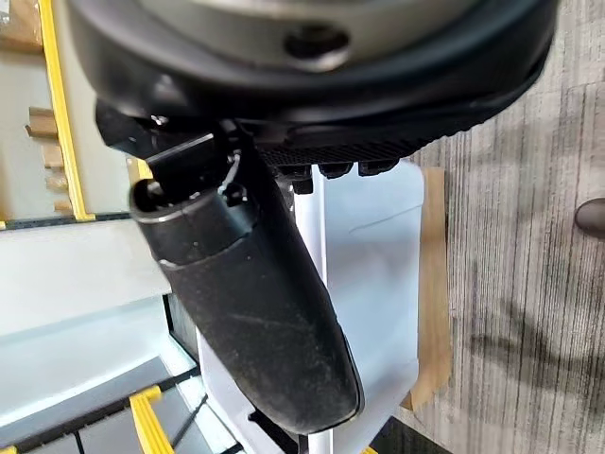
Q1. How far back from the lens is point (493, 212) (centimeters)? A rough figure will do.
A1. Around 59 cm.

